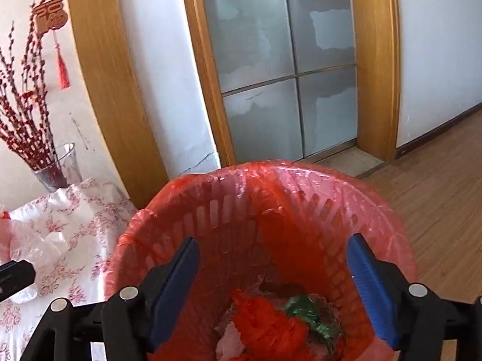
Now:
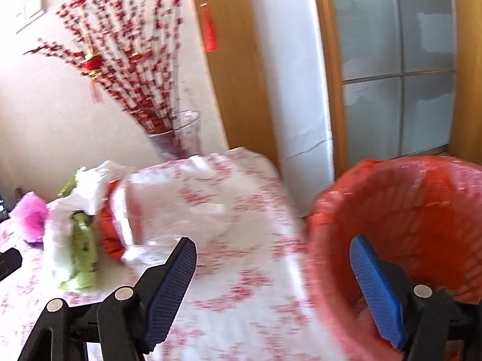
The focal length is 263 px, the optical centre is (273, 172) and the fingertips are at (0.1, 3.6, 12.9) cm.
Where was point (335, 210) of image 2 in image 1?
[135, 231]
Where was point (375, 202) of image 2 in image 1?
[196, 217]
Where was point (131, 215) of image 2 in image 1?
[2, 247]
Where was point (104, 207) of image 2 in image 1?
out of view
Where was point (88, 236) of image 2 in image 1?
out of view
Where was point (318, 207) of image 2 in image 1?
[127, 228]
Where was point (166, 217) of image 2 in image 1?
[27, 247]
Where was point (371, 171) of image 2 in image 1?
[181, 187]
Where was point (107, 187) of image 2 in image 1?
out of view
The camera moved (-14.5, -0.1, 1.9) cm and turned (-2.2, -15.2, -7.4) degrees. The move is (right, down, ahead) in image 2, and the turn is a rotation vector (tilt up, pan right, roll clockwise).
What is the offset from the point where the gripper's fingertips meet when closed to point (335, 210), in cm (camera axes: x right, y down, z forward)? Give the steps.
Match in image 1: (135, 231)
Lens distortion: too large to triangulate
Depth ≈ 26.1 cm
Right of the camera ≈ 6.3 cm
Down from the camera ≈ 3.9 cm
From the fingertips = (right, down, depth) - fingertips = (6.3, 3.9, 26.1) - (0.1, 3.6, 12.9) = (6.2, 0.3, 13.2) cm
Is that point where the fingertips would close? no
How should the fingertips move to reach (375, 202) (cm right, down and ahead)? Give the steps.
Match in image 1: (196, 217)
Lens distortion: too large to triangulate
Depth ≈ 30.7 cm
Right of the camera ≈ 12.6 cm
Down from the camera ≈ 3.7 cm
From the fingertips = (right, down, depth) - fingertips = (12.6, 3.7, 30.7) - (0.1, 3.6, 12.9) = (12.5, 0.1, 17.8) cm
Is that point where the fingertips would close? no
